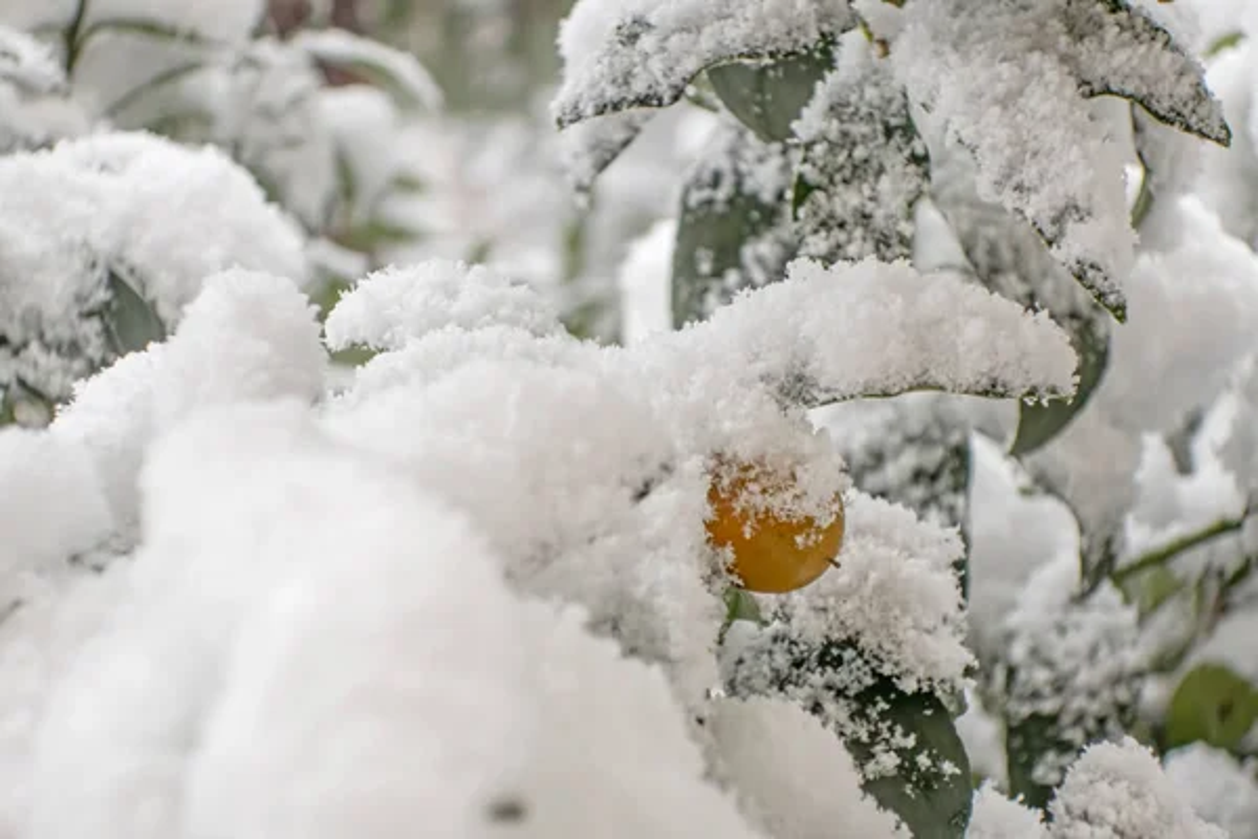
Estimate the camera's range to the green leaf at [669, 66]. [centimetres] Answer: 44.3 centimetres
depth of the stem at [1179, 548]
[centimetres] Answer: 60.5 centimetres
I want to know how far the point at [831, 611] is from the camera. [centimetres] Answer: 43.5 centimetres
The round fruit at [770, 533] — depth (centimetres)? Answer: 39.0 centimetres
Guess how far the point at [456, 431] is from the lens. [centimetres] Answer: 34.5 centimetres
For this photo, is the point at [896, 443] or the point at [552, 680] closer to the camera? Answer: The point at [552, 680]
